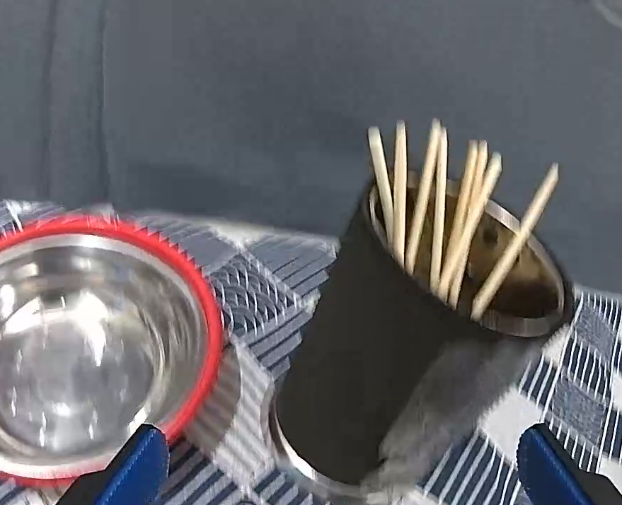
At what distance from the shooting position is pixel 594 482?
6.9cm

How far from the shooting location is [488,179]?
0.206m

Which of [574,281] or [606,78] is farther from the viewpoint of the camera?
[574,281]

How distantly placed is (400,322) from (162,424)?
11.7 cm

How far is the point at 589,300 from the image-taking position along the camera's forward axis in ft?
1.603

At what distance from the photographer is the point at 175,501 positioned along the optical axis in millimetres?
201

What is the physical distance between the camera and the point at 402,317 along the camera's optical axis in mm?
149

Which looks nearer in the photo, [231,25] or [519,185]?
[231,25]

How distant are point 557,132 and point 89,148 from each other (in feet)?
1.356

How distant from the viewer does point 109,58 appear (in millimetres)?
281

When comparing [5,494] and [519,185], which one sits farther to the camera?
[519,185]

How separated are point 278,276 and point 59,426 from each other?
21.4 centimetres

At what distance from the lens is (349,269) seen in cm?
16.9

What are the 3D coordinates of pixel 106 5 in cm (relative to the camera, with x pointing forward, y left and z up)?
(25.4, 14.9, 18.3)

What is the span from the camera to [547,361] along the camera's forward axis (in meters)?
0.383

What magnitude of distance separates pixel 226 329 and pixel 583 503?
26.8 centimetres

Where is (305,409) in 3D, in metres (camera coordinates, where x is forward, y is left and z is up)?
(0.212, 0.003, -0.079)

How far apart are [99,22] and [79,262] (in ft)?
0.576

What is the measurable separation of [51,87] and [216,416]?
0.922 feet

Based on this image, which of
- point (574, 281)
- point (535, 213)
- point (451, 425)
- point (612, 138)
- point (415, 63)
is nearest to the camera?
point (451, 425)

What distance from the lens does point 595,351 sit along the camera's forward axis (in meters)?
0.422

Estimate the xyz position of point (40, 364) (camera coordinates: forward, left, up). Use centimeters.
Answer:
(22.4, 16.8, -6.3)

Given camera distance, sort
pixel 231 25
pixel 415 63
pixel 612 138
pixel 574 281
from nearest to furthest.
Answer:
pixel 231 25 < pixel 415 63 < pixel 612 138 < pixel 574 281
